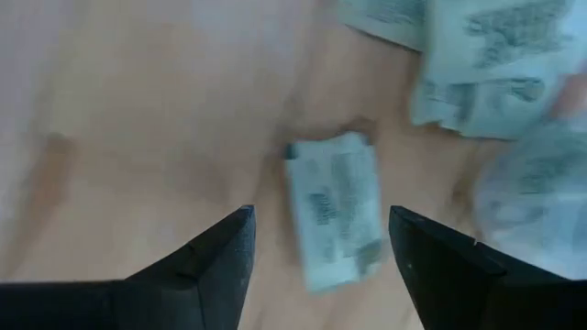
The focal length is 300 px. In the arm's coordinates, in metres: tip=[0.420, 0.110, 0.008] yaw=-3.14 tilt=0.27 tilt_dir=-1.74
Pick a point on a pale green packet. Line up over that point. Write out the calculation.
Pale green packet: pixel (331, 166)
Going straight down, the gripper lands at: (323, 209)
Gap right in the picture ≈ 0.003 m
Gap up in the picture ≈ 0.018 m
Picture right, in the arm's axes = (cos(yaw), sin(yaw)) = (cos(-3.14), sin(-3.14)) = (-1.000, -0.002)
Picture up, in the arm's axes = (-sin(yaw), cos(yaw)) = (0.002, -1.000)
Move = gap right × picture right + gap up × picture up = 0.003 × (-1.000, -0.002) + 0.018 × (0.002, -1.000) = (-0.003, -0.018) m
Goal = tip + move = (0.420, 0.110) + (-0.003, -0.018) = (0.417, 0.092) m
Length of the move = √((-0.003)² + (-0.018)²) = 0.018 m
Lined up to begin with (within 0.02 m)? 0.018 < 0.02, so yes
